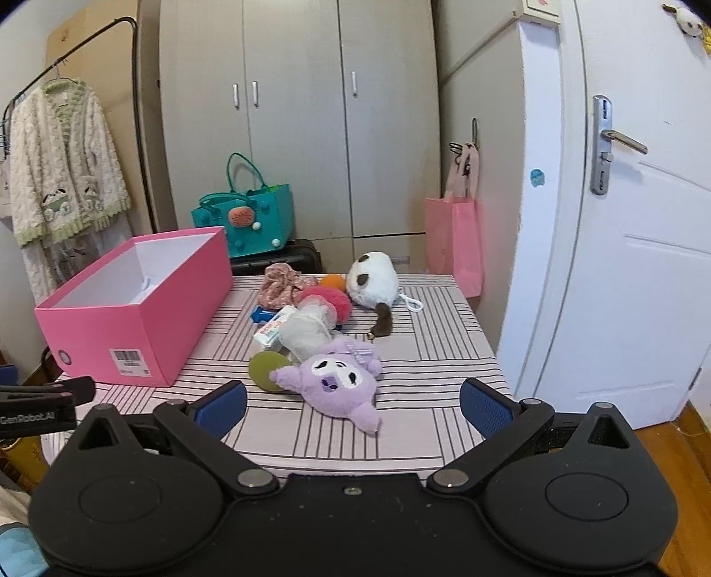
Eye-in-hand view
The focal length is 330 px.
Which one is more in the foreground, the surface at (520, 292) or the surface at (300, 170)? surface at (520, 292)
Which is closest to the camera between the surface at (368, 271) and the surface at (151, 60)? surface at (368, 271)
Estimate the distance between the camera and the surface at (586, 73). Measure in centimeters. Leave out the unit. 41.6
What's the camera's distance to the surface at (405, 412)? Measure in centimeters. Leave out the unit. 30.2
